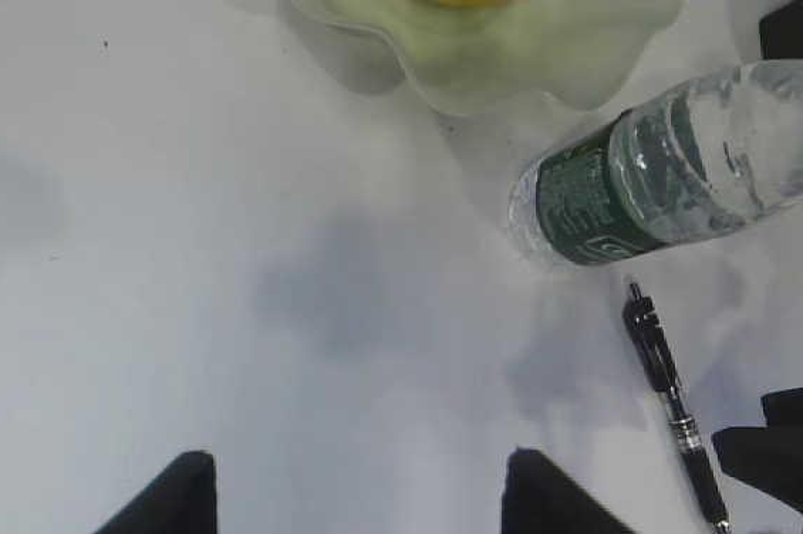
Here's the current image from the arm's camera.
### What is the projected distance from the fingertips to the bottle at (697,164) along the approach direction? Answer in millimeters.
153 millimeters

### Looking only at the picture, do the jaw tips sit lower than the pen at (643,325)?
yes

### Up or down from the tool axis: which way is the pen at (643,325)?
down

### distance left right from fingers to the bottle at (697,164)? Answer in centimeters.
12.0 centimeters to the right

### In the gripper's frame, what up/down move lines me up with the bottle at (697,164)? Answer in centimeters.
3.4 centimeters up

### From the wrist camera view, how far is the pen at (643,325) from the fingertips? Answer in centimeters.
28.8 centimeters

